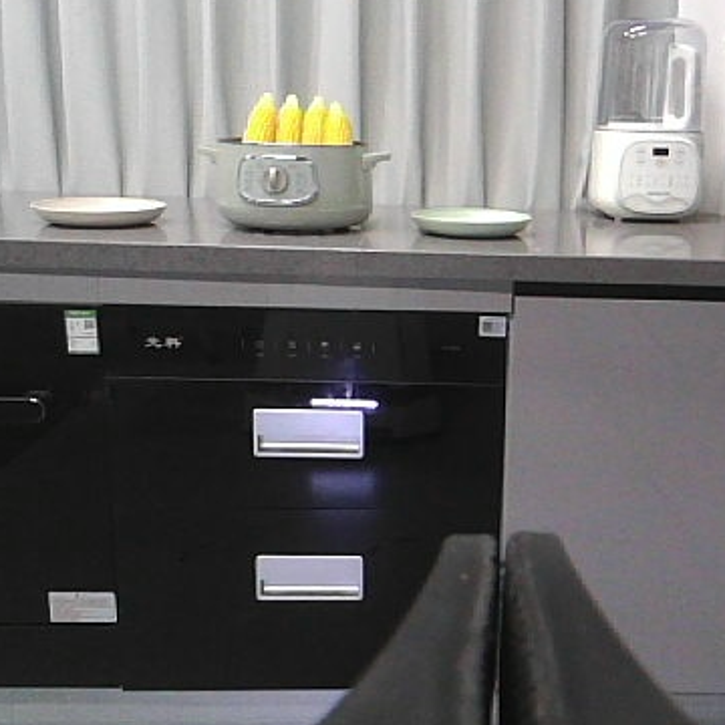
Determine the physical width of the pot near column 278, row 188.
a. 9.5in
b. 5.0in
b. 5.0in

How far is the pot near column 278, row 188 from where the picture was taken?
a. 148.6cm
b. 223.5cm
a. 148.6cm

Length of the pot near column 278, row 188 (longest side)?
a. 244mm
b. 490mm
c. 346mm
a. 244mm

